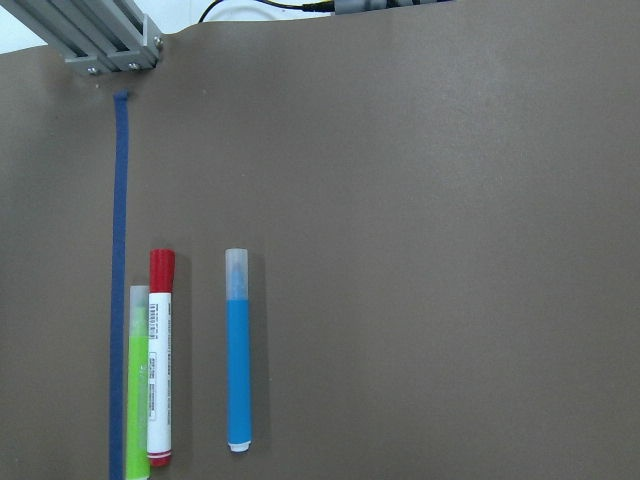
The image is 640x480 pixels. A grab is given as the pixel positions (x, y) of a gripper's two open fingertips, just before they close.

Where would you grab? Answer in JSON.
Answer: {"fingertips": [[215, 346], [265, 344]]}

